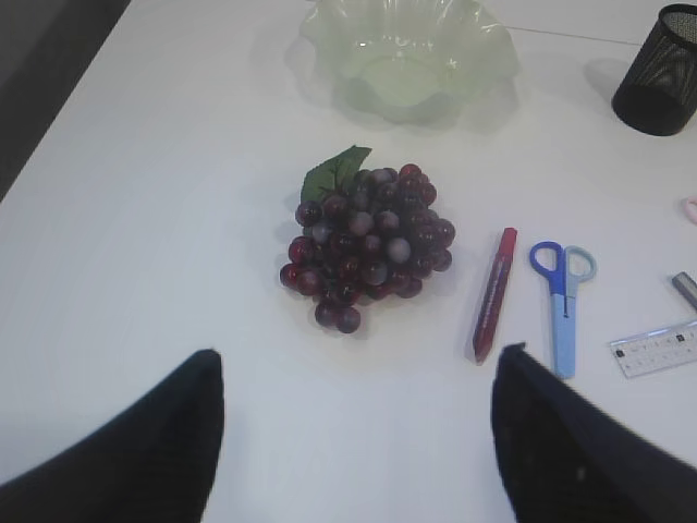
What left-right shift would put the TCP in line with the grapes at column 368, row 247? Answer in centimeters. right 1.0 cm
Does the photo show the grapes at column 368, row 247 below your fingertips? no
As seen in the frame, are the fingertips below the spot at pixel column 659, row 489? no
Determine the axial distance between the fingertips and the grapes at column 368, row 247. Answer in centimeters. 24.3 cm
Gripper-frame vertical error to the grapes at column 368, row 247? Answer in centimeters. down 6.3 cm
